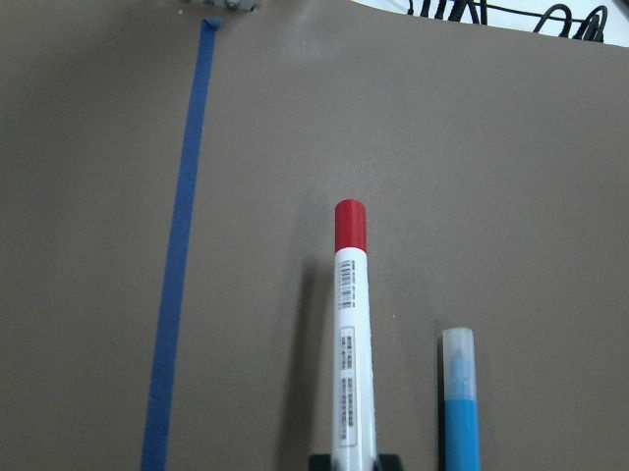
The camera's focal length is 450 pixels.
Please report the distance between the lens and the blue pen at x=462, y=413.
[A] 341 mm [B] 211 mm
[B]
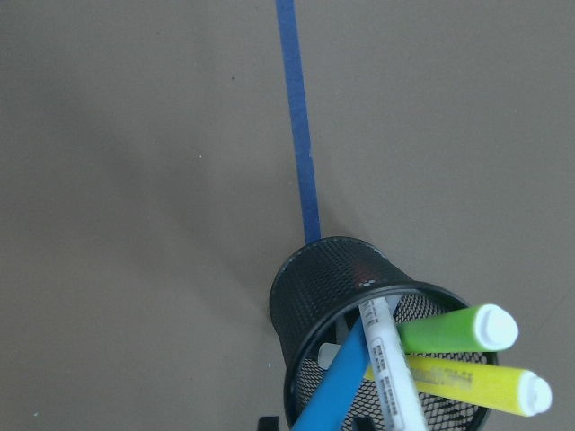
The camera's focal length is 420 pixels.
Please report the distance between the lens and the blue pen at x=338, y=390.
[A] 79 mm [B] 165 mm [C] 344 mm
[B]
